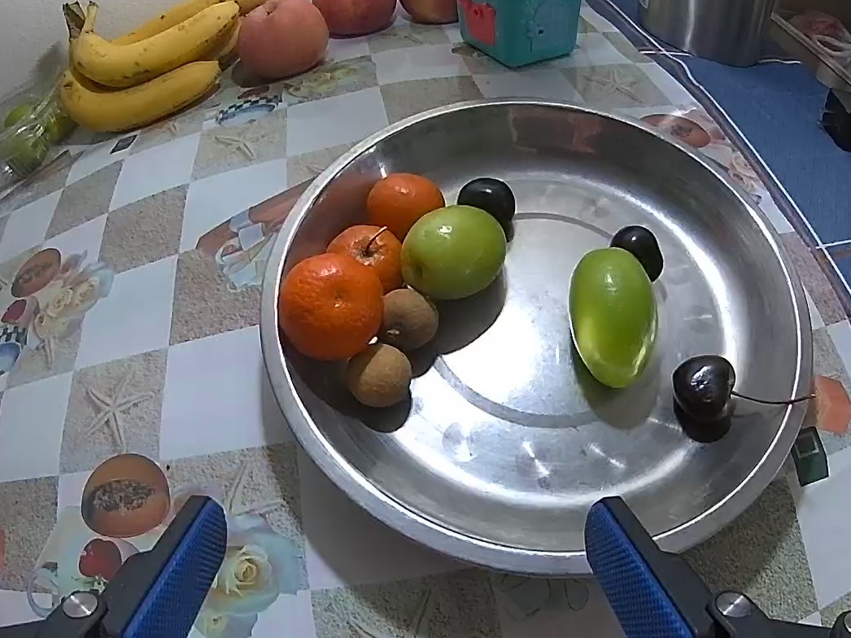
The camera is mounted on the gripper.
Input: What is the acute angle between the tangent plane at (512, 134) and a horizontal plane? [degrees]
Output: 53
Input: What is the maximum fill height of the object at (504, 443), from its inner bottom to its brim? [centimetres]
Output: 3.2
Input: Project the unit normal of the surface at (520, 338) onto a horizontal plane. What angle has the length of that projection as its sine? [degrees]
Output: 1
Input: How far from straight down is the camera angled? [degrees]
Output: 33
